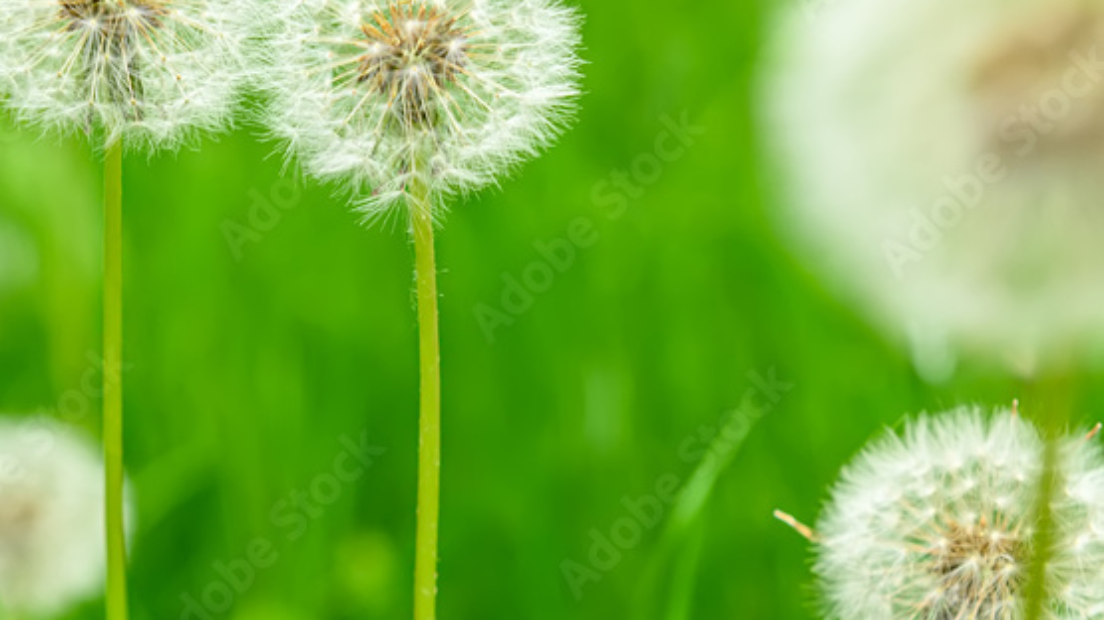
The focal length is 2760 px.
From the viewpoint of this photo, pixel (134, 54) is 39.4 centimeters away.
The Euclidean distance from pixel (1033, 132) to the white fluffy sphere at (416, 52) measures 11.0 centimeters.
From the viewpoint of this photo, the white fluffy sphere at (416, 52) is 38.6 centimeters away.
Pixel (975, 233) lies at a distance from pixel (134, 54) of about 14.0 centimeters.
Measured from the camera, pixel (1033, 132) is 30.3 centimeters away.
